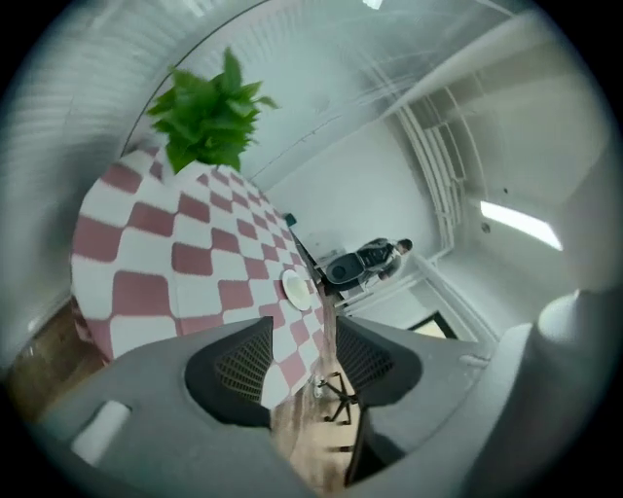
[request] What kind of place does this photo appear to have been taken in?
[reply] An indoor room with white walls
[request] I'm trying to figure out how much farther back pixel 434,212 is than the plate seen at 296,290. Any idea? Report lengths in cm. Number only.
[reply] 206.1
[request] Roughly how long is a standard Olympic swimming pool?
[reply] A standard Olympic swimming pool is 50 metres long.
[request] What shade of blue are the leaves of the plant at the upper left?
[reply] The leaves aren't blue; they are green.
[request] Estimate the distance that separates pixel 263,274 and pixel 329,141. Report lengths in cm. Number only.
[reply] 212.2
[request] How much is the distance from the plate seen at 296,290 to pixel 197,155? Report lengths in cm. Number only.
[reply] 48.0
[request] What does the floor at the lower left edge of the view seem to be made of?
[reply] Wood or a wood-look material
